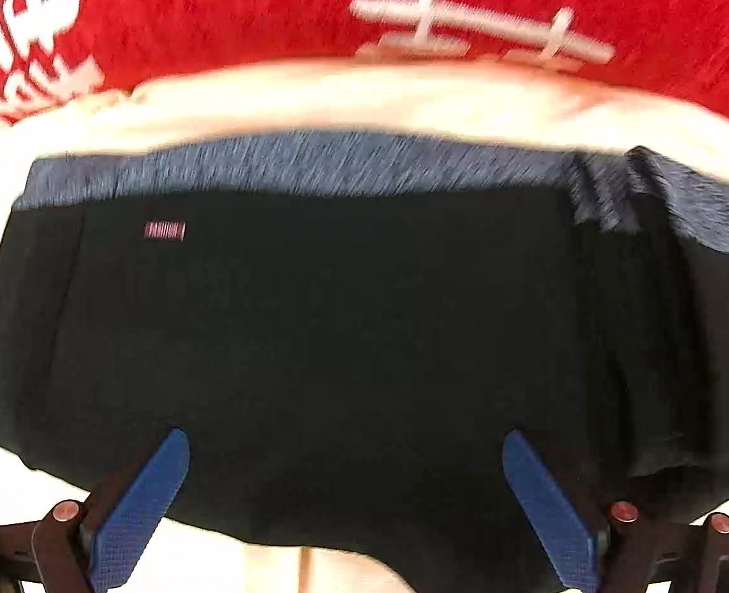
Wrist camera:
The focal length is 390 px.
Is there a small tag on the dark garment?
Yes, a small reddish one.
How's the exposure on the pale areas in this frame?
Very bright, washed out in places.
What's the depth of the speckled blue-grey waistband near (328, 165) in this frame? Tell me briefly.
Looks like 18.5 cm.
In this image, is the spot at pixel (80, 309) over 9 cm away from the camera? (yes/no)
Yes
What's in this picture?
A black garment with a blue-grey band lies on a pale surface between two blue-padded gripper fingers, with red fabric with white markings along the top edge.
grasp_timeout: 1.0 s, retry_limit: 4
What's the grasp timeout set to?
1.0 s
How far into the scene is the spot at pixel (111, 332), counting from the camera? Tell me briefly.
16.3 cm, roughly.
